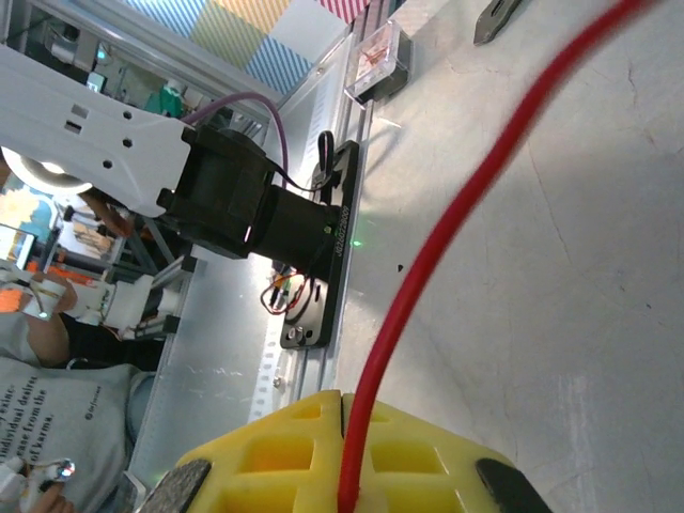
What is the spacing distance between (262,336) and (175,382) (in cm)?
29.4

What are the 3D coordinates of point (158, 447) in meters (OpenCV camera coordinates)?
(-0.262, 0.278, 0.611)

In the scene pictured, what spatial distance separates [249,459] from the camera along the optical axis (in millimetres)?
67

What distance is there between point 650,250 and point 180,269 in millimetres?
744

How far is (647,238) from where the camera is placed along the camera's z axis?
16.7cm

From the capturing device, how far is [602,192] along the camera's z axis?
0.19m

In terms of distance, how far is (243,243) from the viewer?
32.3 cm

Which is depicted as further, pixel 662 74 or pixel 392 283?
pixel 392 283

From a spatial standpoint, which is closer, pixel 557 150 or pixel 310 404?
pixel 310 404

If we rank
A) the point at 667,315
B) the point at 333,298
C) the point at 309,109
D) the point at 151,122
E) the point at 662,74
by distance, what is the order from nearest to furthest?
the point at 667,315
the point at 662,74
the point at 151,122
the point at 333,298
the point at 309,109

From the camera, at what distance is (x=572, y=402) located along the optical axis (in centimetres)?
17.0

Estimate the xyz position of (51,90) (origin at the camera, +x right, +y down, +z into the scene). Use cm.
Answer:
(-17.6, -10.4, 25.7)

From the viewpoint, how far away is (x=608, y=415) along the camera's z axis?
15.8cm

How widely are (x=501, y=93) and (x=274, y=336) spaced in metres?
0.29

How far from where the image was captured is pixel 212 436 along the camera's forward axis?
0.46 m

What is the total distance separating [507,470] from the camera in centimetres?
6.1

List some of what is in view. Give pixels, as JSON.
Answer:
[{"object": "red cable", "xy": [436, 239]}]

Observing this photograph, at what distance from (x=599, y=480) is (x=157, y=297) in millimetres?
943
